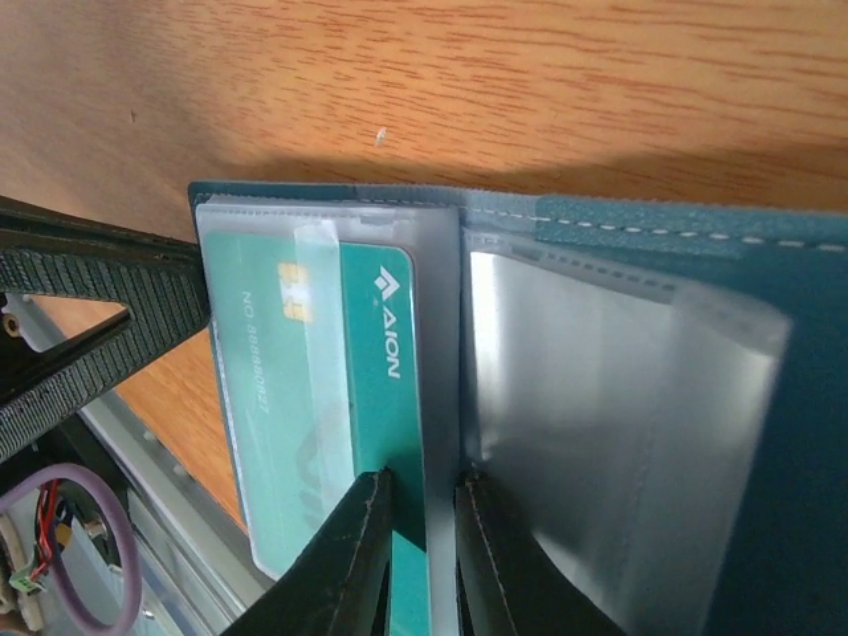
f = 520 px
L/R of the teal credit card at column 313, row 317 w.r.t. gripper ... Left.
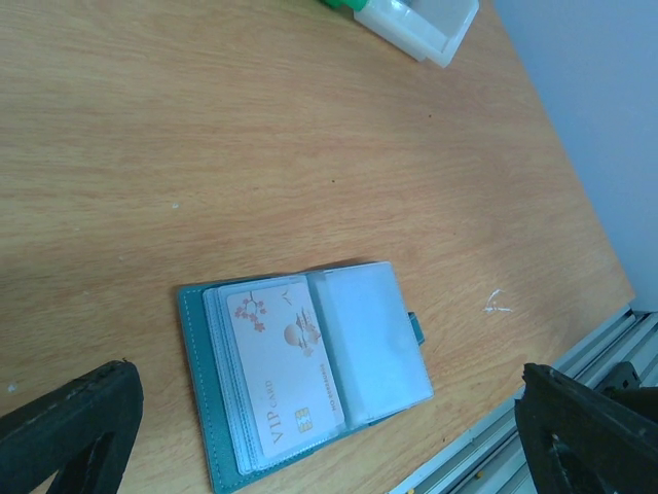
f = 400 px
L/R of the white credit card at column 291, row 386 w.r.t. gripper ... Left.
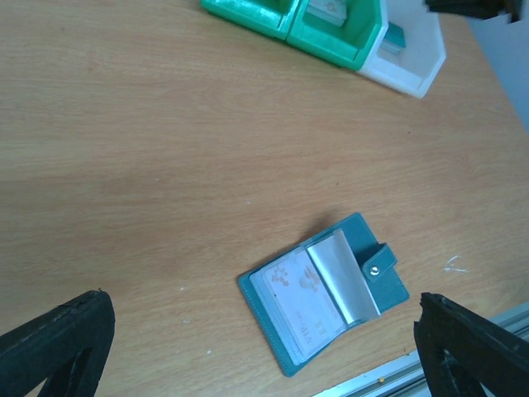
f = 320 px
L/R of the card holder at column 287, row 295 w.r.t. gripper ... Right.
